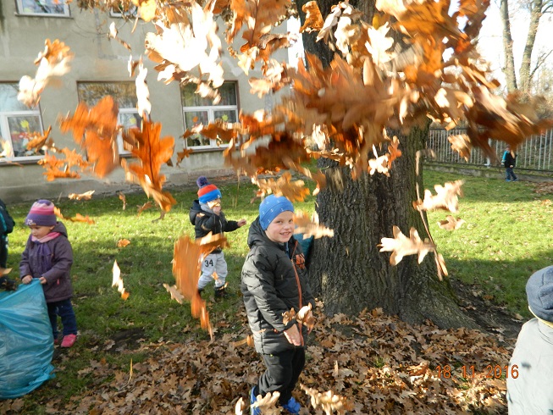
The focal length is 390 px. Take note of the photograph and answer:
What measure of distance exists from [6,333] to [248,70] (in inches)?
118

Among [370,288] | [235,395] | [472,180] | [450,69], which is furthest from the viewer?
[472,180]

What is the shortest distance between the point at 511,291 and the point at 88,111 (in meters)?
5.19

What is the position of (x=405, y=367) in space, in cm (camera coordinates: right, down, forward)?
(107, 133, 327)

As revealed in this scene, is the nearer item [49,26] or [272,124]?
[272,124]

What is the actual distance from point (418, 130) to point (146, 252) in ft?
14.7

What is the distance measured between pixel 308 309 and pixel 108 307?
3.12 m

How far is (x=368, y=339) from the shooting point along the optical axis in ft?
11.7

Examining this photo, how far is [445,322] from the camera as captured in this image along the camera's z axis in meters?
3.76

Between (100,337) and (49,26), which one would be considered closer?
(100,337)

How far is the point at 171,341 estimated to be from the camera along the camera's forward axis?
3887 mm

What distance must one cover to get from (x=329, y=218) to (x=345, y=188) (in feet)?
1.20

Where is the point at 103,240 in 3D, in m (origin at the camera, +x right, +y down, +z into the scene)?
(-2.99, 0.58, 6.82)

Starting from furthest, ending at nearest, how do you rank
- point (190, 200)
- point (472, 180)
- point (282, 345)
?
point (472, 180)
point (190, 200)
point (282, 345)

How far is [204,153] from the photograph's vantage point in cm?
1247

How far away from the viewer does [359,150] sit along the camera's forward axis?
1.03 meters

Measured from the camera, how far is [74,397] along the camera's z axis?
3146 mm

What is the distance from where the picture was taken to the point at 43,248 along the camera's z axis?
379cm

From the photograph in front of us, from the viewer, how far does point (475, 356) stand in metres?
3.36

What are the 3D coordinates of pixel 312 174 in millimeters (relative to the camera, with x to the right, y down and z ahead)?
(117, -108, 1267)

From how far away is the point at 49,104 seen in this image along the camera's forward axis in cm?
1033

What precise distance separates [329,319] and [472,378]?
131 cm

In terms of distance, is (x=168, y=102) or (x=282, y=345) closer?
(x=282, y=345)
